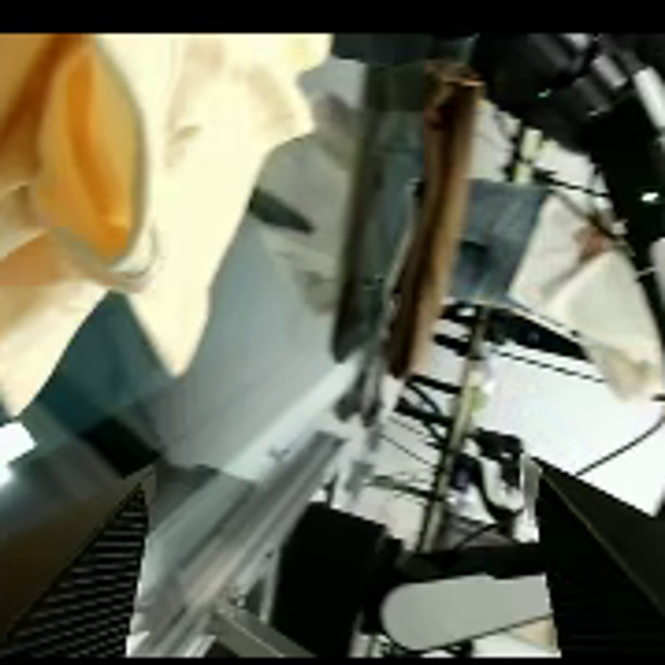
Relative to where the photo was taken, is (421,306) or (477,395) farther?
(477,395)

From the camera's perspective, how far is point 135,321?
39.5cm

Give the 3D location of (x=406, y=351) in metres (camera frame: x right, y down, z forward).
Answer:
(0.080, 0.020, 0.960)

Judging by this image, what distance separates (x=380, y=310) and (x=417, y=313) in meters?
0.040

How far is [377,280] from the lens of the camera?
904 millimetres

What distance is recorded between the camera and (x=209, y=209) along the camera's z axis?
406 mm

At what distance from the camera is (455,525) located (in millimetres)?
2899

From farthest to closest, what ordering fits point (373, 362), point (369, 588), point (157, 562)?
point (373, 362) → point (369, 588) → point (157, 562)

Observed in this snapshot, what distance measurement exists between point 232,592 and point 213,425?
12.7cm

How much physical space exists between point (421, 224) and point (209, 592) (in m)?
0.463

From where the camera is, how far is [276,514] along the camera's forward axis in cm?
70.9

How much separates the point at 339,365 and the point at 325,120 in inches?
12.04

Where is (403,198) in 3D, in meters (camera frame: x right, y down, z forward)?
(0.070, -0.133, 0.892)

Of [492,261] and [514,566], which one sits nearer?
[514,566]

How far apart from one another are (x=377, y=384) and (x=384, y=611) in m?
0.338

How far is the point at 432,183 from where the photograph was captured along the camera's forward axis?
88.7 cm

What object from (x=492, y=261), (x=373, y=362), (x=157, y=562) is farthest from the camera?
(x=492, y=261)

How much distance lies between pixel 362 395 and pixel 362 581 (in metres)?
0.325

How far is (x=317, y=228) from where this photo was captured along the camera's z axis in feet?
2.129

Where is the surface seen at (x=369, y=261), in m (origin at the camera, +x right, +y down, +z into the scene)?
(0.035, -0.067, 0.855)

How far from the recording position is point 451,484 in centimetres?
282.1

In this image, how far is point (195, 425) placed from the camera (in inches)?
19.96
